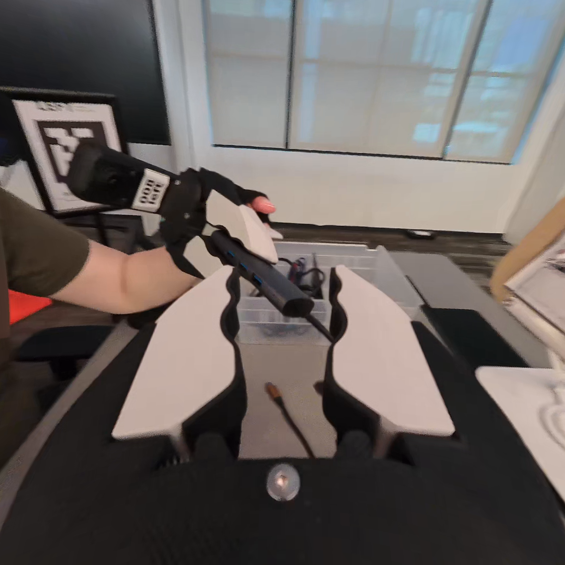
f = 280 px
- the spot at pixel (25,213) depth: 0.381 meters
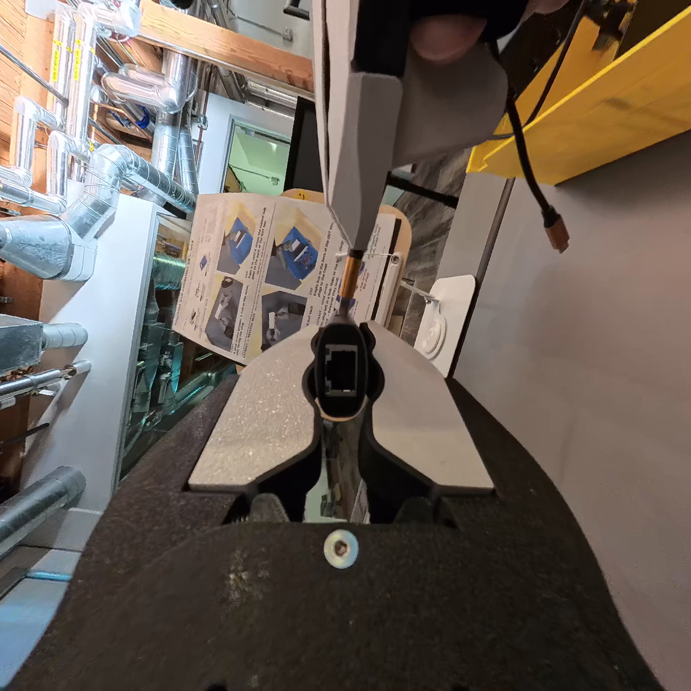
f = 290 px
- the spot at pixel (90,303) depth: 2.485 meters
